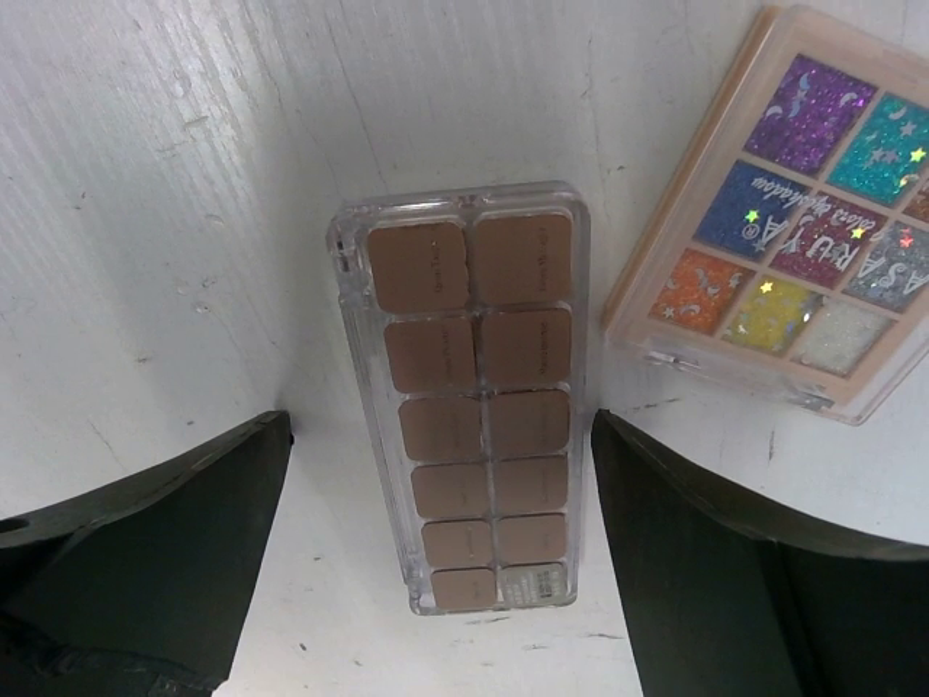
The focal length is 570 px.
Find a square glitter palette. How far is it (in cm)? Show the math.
Location: (775, 276)
Edges: (741, 385), (892, 46)
Span in pixels = sqrt((892 - 741)^2 + (385 - 46)^2) = 371 px
Real span ≈ 7.5 cm
Distance from the camera = focal length * real span / span in pixels = 570 * 7.5 / 371 = 11.5 cm
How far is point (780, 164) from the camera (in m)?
0.110
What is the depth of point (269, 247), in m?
0.122
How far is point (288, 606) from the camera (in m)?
0.193
